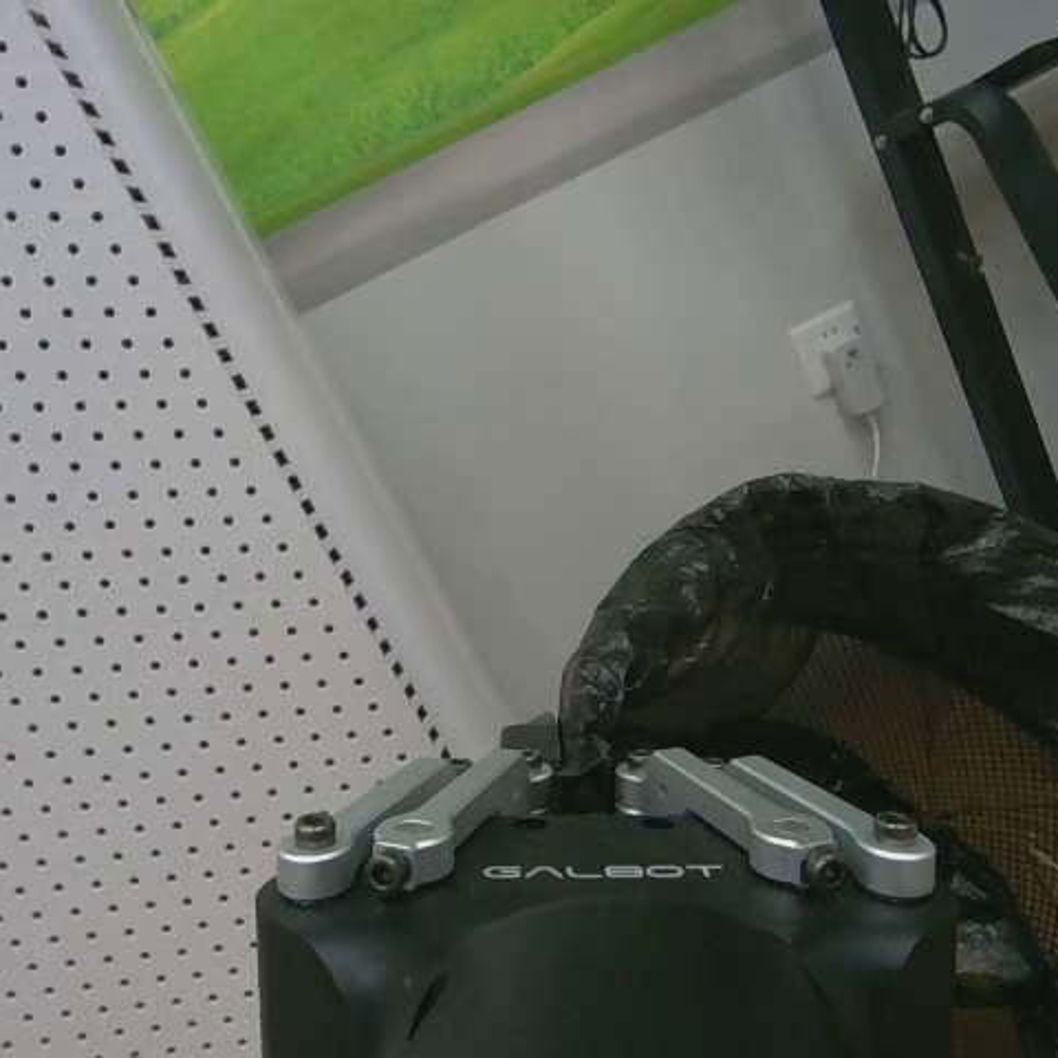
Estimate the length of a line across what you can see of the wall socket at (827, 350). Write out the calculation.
True span ≈ 6.8 cm
Edge pixels: (801, 361), (859, 338)
Span in pixels = √((859 − 801)² + (361 − 338)²) = 62 px
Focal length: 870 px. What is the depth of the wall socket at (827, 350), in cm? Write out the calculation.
Depth = focal length × true span / span in pixels = 870 × 6.8 / 62 = 95.4 cm
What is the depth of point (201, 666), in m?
0.446
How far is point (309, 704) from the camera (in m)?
0.457
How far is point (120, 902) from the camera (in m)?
0.459
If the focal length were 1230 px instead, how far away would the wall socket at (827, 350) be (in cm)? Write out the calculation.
Depth = focal length × true span / span in pixels = 1230 × 6.8 / 62 = 134.9 cm
